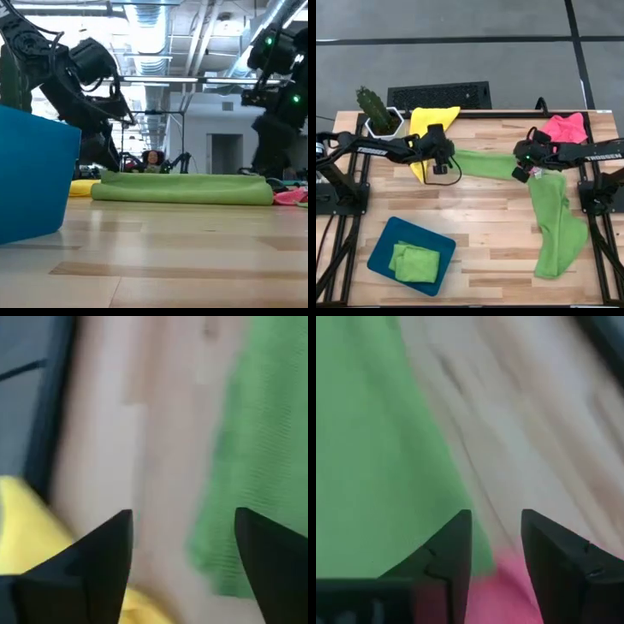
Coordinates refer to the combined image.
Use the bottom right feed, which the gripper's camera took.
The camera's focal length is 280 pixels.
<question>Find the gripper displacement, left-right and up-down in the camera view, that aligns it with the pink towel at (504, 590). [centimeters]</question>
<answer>Right: 1.0cm and down: 7.0cm.</answer>
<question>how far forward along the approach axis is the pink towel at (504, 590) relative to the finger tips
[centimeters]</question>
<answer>3.5cm.</answer>
